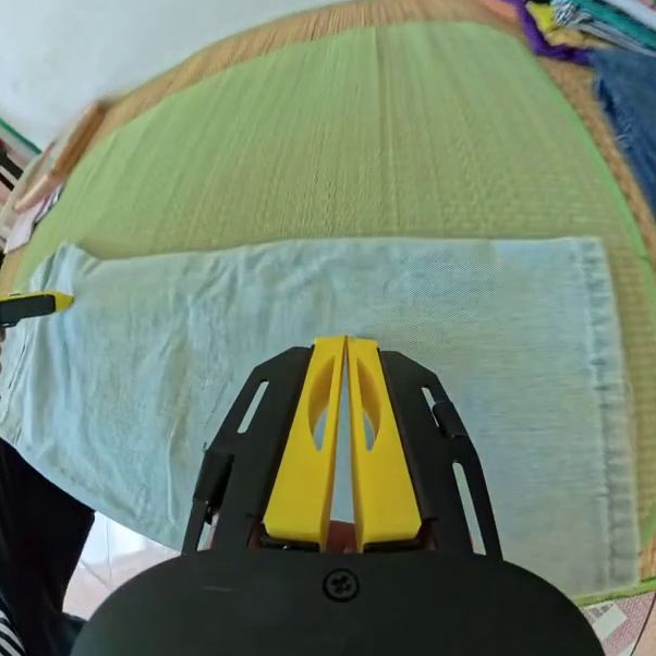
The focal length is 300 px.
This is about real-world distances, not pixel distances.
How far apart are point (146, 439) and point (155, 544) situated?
102 mm

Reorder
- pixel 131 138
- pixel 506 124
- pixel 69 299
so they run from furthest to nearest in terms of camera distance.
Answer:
pixel 131 138 → pixel 69 299 → pixel 506 124

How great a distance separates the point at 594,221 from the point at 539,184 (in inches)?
2.36

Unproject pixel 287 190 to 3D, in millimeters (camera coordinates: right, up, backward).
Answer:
(-44, 147, -307)

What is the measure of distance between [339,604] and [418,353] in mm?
176

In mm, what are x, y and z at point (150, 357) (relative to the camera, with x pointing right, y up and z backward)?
(-181, -28, -280)

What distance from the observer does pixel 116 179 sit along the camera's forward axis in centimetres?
47.4

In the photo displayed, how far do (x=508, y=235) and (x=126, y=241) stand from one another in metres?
0.47

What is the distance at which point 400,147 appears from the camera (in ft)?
0.93

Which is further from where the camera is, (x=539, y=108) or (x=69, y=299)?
(x=69, y=299)

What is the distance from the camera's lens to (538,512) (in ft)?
0.46

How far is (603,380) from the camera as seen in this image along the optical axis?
0.486 feet

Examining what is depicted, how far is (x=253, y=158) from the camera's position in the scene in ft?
1.14

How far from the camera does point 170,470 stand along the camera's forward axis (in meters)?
0.23

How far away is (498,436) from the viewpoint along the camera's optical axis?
0.17m

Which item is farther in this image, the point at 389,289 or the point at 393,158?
the point at 393,158

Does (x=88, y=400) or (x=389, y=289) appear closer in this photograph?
(x=389, y=289)

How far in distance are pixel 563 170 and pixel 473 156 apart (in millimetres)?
92

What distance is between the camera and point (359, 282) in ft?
0.76

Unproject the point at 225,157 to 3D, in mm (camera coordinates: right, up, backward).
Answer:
(-140, 232, -367)

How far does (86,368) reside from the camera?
0.31 m

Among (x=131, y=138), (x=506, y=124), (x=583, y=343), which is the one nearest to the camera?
(x=583, y=343)

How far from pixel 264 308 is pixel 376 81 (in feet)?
1.17
